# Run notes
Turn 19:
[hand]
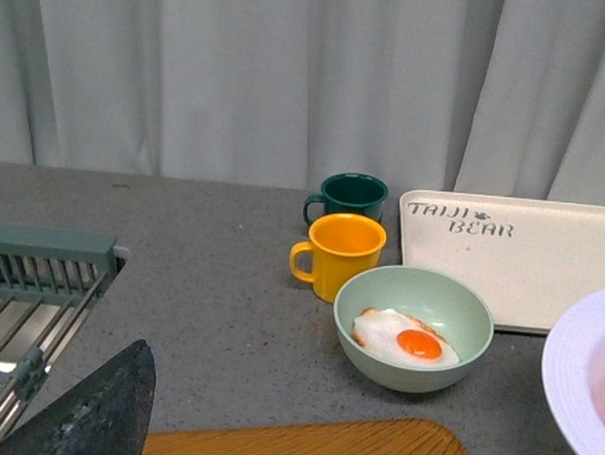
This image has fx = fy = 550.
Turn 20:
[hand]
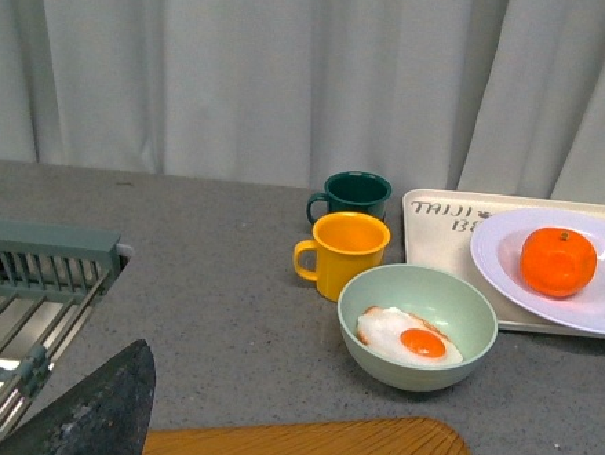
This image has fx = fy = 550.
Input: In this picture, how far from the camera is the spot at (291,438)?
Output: It's roughly 398 mm from the lens.
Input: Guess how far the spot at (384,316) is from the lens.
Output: I'd say 497 mm.
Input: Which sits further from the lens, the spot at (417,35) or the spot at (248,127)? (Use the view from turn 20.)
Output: It would be the spot at (248,127).
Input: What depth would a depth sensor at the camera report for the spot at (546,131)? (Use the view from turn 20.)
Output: Approximately 698 mm.
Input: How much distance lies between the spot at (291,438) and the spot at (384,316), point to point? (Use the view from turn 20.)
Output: Best guess: 149 mm.
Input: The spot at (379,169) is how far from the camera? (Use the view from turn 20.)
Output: The spot at (379,169) sits about 755 mm away.
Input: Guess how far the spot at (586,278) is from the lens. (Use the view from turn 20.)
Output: The depth is 542 mm.
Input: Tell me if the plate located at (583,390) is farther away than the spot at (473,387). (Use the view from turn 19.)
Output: No.
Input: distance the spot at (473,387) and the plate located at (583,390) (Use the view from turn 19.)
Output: Around 127 mm, point to point.
